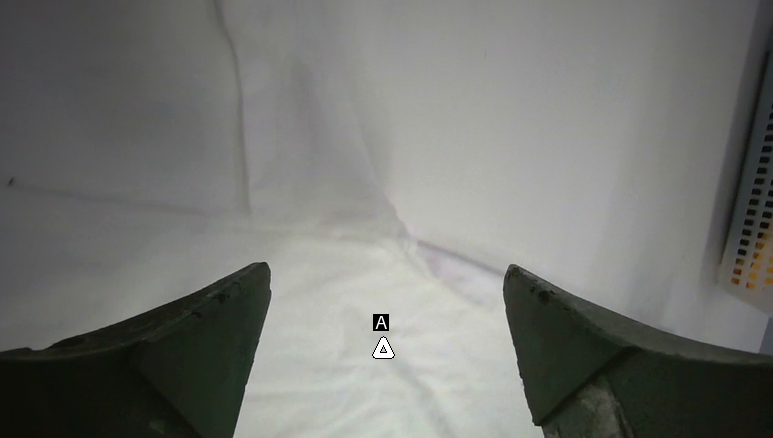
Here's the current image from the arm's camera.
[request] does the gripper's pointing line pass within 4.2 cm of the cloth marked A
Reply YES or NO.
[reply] NO
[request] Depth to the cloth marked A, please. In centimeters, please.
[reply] I'd say 23.0 cm.
